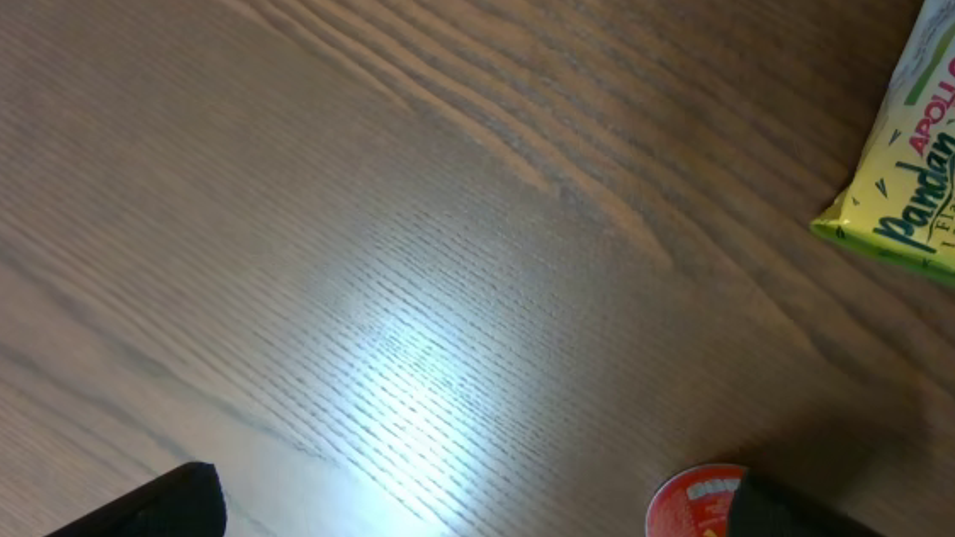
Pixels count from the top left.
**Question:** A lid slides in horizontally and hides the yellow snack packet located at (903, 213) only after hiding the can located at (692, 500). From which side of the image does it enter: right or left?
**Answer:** left

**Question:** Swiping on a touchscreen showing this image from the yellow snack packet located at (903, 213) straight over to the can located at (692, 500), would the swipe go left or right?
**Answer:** left

